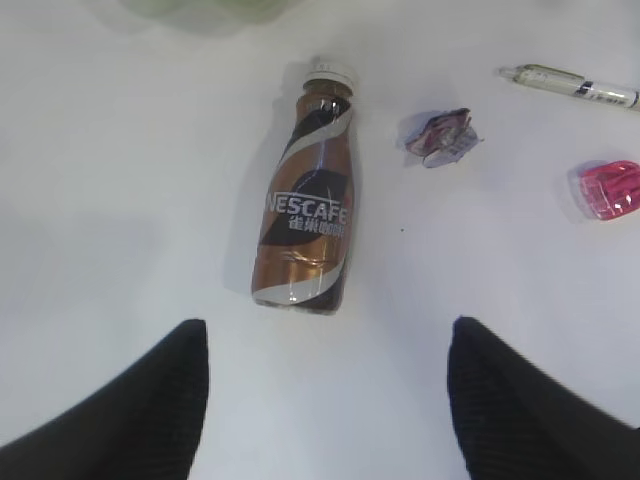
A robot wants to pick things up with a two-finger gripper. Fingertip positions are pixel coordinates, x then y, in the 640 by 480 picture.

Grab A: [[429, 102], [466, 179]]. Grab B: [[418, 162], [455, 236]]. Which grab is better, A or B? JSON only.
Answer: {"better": "A", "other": "finger_hits_object"}

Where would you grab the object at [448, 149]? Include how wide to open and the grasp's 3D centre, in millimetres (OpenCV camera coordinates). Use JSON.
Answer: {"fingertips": [[428, 108], [457, 179]], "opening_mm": 54, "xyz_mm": [86, -56, 346]}

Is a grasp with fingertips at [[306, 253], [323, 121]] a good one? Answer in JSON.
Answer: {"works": false, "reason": "too_narrow"}

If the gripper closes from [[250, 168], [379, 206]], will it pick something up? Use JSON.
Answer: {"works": true}

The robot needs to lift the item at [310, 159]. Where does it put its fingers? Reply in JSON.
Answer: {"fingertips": [[254, 175], [371, 194]]}

